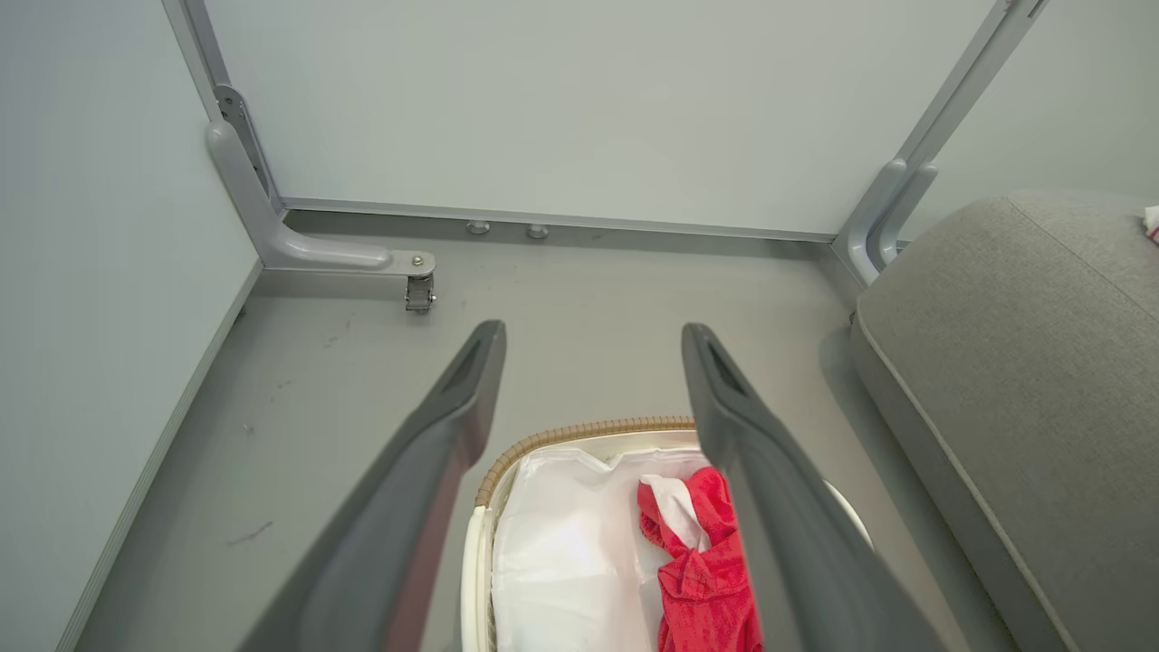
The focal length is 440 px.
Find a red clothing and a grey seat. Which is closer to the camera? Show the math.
Red clothing: at (710, 623), depth ≈ 32.7 cm
Grey seat: at (1008, 320), depth ≈ 42.3 cm
Depths: 32.7 < 42.3
Closer to the camera: red clothing
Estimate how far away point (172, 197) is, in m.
0.386
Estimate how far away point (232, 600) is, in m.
0.377
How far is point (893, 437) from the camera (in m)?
0.620
